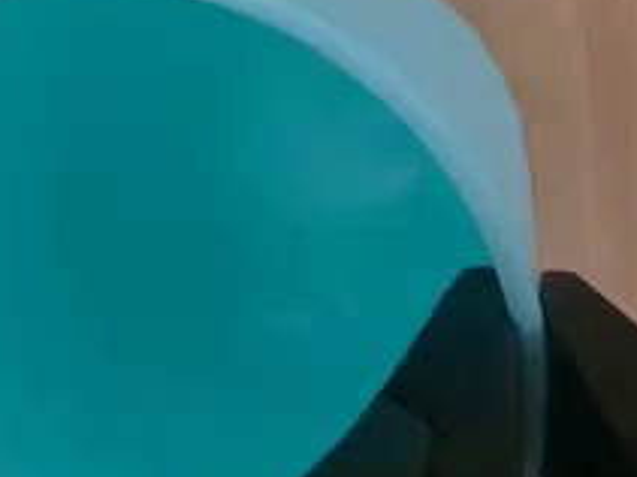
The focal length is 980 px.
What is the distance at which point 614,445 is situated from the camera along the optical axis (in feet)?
0.236

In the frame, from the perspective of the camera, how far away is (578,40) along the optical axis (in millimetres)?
321

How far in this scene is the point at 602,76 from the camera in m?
0.322

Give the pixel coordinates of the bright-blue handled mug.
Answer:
[95, 258]

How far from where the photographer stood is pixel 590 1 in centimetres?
31.7

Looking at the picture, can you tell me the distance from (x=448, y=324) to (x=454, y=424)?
0.020 m

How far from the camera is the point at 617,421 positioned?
0.072 meters

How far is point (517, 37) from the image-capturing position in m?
0.325

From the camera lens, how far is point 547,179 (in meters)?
0.335

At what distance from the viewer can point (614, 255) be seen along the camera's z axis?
0.337 metres

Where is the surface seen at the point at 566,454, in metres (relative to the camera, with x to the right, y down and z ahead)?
(0.023, 0.020, 0.089)

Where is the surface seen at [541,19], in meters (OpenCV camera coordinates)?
(0.076, -0.074, 0.322)
